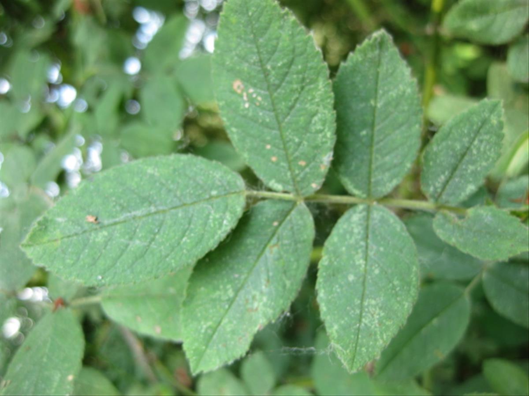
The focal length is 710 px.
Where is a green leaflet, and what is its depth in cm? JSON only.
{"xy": [138, 221], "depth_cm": 10.6}
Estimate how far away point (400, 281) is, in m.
0.104
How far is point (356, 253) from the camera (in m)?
0.108
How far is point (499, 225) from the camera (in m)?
0.106
